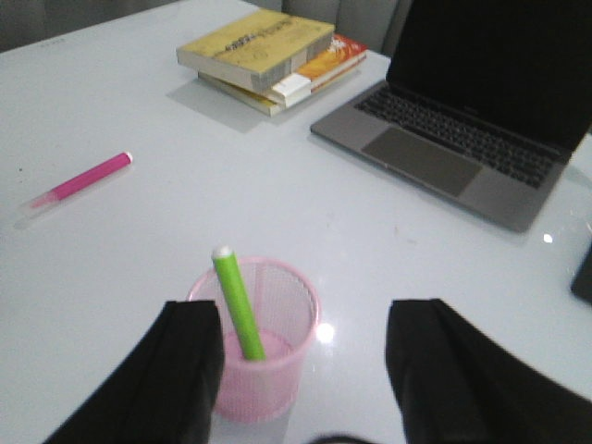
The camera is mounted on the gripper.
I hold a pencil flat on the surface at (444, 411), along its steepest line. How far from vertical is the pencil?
Approximately 66°
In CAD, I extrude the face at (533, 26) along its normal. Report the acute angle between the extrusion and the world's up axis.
Approximately 82°
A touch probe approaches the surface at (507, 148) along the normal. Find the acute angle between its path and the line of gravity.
Approximately 1°
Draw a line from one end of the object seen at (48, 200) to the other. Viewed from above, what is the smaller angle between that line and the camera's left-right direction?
Approximately 49°
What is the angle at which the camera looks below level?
Approximately 45°
